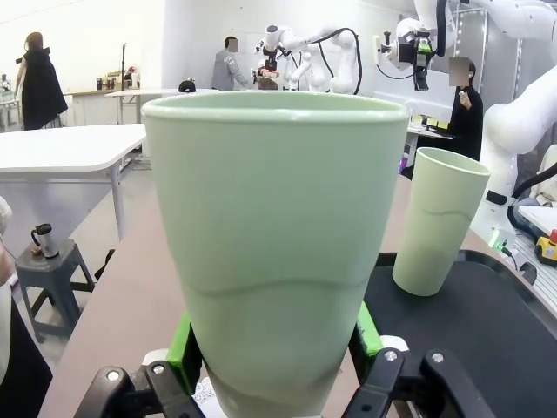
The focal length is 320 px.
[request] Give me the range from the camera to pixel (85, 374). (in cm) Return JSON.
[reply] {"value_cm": 20.4}
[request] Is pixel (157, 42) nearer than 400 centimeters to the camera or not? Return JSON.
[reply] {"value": true}
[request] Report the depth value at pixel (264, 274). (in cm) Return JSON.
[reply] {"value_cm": 7.1}
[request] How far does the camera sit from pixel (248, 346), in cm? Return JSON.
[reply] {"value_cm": 8.6}
